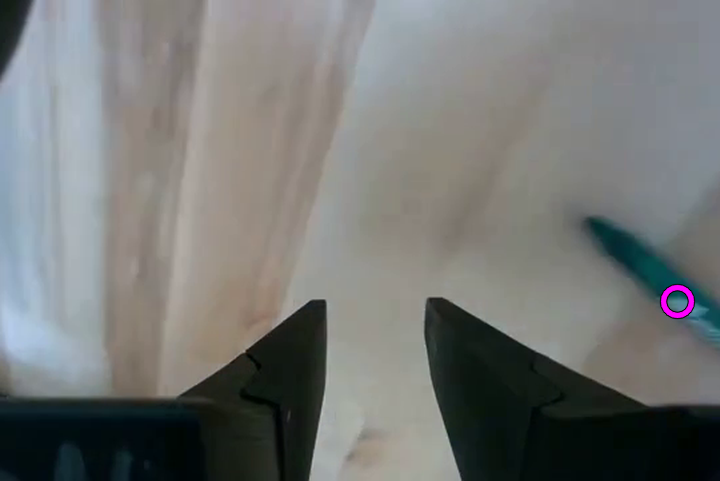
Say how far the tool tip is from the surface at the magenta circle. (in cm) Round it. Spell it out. eight centimetres
